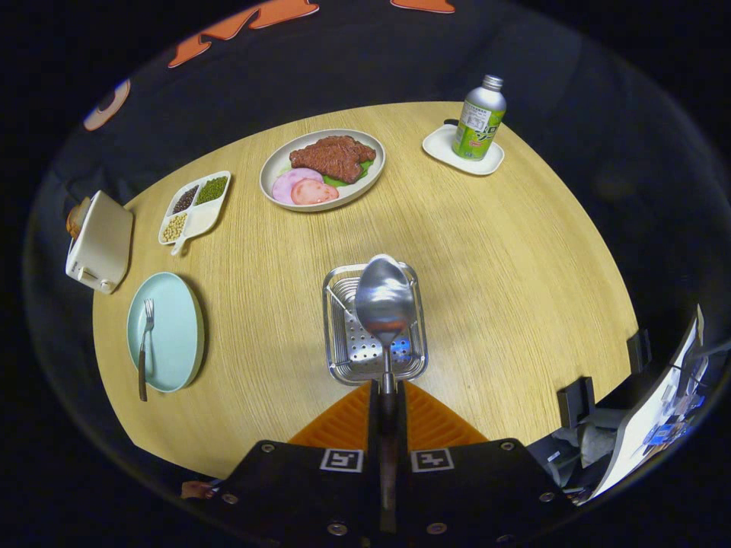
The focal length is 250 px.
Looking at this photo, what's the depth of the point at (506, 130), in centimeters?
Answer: It's roughly 40.0 cm from the lens.
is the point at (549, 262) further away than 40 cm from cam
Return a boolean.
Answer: false
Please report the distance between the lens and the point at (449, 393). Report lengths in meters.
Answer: It's roughly 0.243 m from the lens.
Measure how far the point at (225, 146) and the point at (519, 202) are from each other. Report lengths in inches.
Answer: approx 26.5 in
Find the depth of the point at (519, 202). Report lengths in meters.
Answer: Estimated at 0.329 m.
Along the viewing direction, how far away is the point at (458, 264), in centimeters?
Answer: 30.1 cm, roughly.
